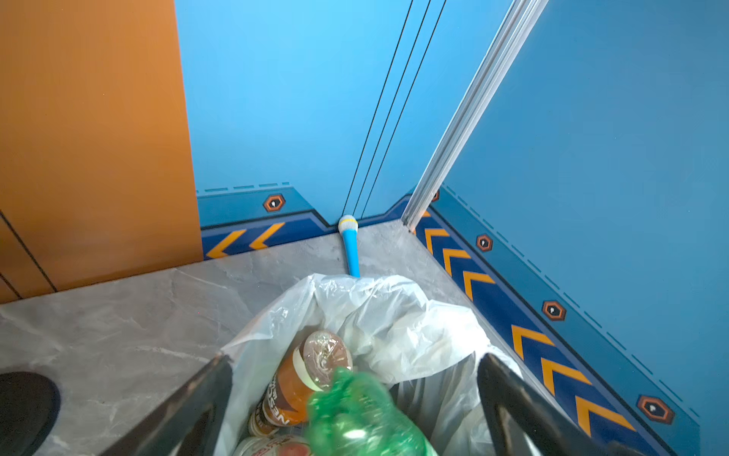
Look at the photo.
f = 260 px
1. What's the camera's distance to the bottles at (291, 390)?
23.3 cm
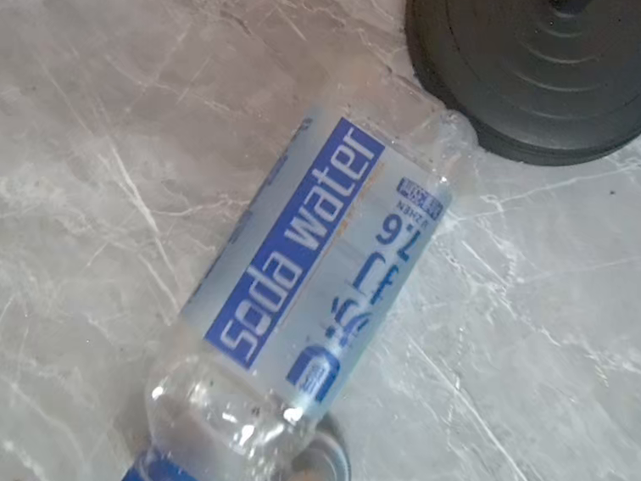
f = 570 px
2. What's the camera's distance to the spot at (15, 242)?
22.4 cm
